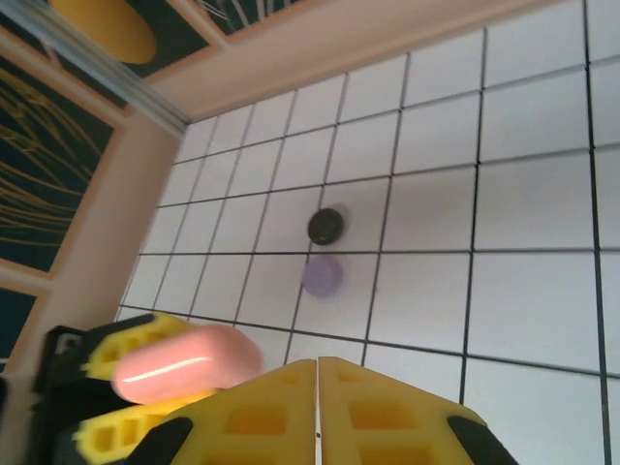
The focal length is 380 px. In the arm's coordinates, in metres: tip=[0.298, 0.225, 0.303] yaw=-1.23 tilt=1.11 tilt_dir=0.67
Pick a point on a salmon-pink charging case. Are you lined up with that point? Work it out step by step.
Salmon-pink charging case: pixel (205, 358)
Where the gripper would land if lowered vertically: (521, 438)
Gap right in the image ≈ -0.066 m
Gap up in the image ≈ 0.018 m
Image right, in the arm's axes = (cos(yaw), sin(yaw)) = (cos(-1.23), sin(-1.23)) = (0.334, -0.942)
Image up, in the arm's axes = (-sin(yaw), cos(yaw)) = (0.942, 0.334)
Move = gap right · image right + gap up · image up = -0.066 · (0.334, -0.942) + 0.018 · (0.942, 0.334) = (-0.005, 0.068) m
Goal = tip + move = (0.298, 0.225) + (-0.005, 0.068) = (0.293, 0.293) m
Distance to move = √((-0.005)² + 0.068²) = 0.068 m
Lined up (within 0.02 m)? 0.068 ≥ 0.02, so no
